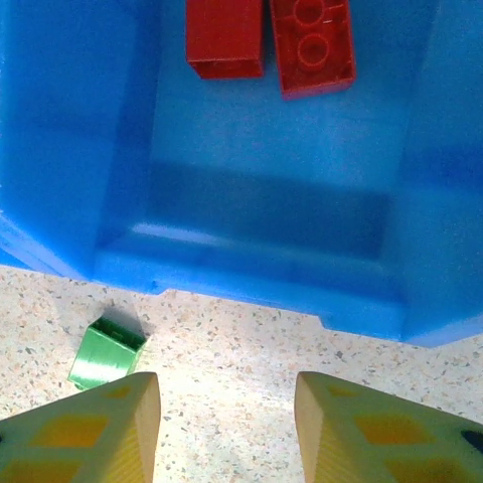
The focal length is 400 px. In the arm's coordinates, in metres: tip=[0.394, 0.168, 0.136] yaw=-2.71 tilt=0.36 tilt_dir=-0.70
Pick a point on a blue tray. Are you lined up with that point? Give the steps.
Blue tray: at (239, 272)
Where the gripper would land: (253, 307)
Error right in the image ≈ -0.006 m
Error up in the image ≈ 0.014 m
Image right, in the arm's axes = (cos(yaw), sin(yaw)) = (cos(-2.71), sin(-2.71)) = (-0.908, -0.418)
Image up, in the arm's axes = (-sin(yaw), cos(yaw)) = (0.418, -0.908)
Move = error right × image right + error up × image up = -0.006 × (-0.908, -0.418) + 0.014 × (0.418, -0.908) = (0.011, -0.010) m
Goal = tip + move = (0.394, 0.168) + (0.011, -0.010) = (0.405, 0.158) m
Length of the move = √(0.011² + (-0.010)²) = 0.015 m
Lined up (within 0.02 m)? 0.015 < 0.02, so yes
